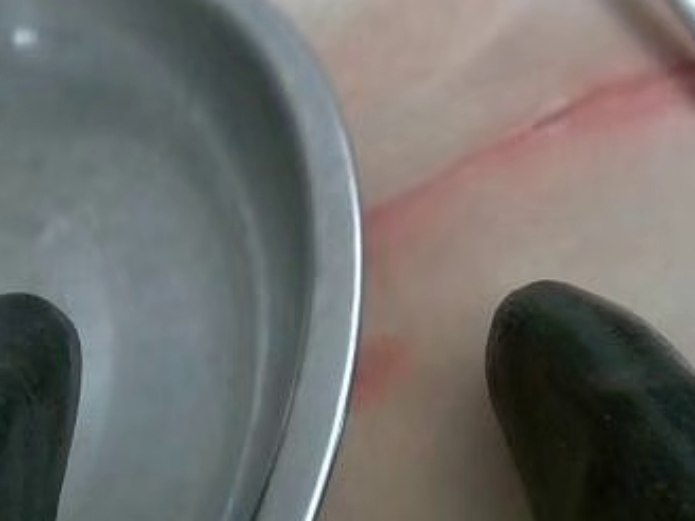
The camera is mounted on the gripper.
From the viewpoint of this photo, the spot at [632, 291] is 4.9 inches away.
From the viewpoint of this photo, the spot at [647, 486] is 2.7 inches away.
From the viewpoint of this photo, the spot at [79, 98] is 6.6 inches away.
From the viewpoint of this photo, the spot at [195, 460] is 4.7 inches away.
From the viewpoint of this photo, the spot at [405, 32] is 6.6 inches away.
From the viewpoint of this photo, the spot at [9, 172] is 6.7 inches away.
